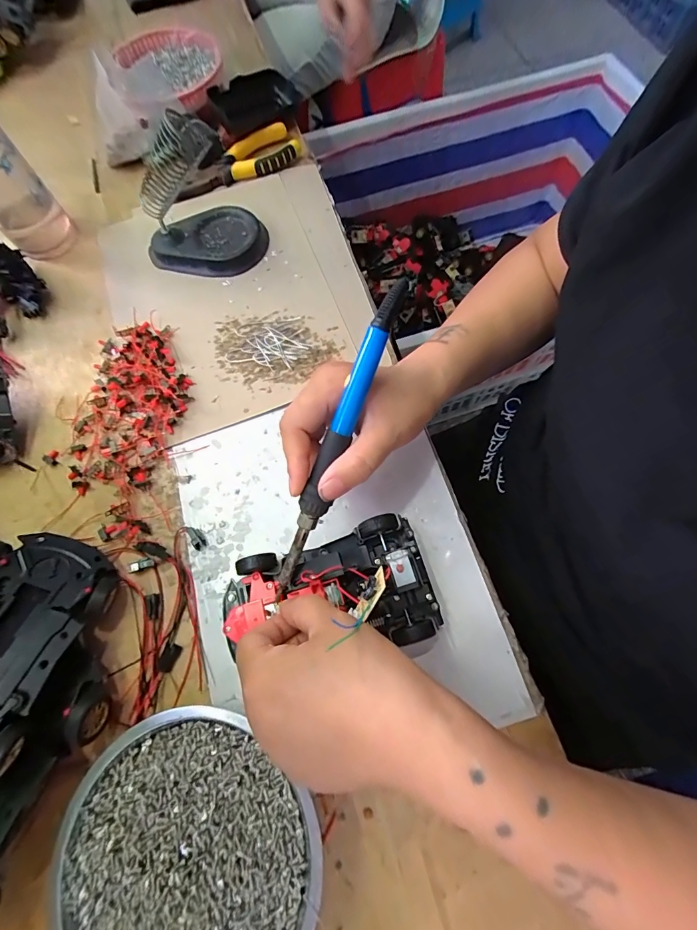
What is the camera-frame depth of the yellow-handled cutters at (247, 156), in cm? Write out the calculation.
Edge pixels: (177, 198), (301, 142)
Real span parallel to the image plane ≈ 15.1 cm
Apparent span = √((301 - 177)² + (198 - 142)²) = 136 px
Focal length ≈ 400 px
Distance from the camera = focal length × real span / apparent span = 400 × 15.1 / 136 = 44.4 cm
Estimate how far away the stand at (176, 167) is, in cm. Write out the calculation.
Edge pixels: (166, 110), (249, 270)
Real span parallel to the image plane ≈ 16.3 cm
Apparent span = √((249 - 166)² + (270 - 110)²) = 180 px
Distance from the camera = focal length × real span / apparent span = 400 × 16.3 / 180 = 36.2 cm
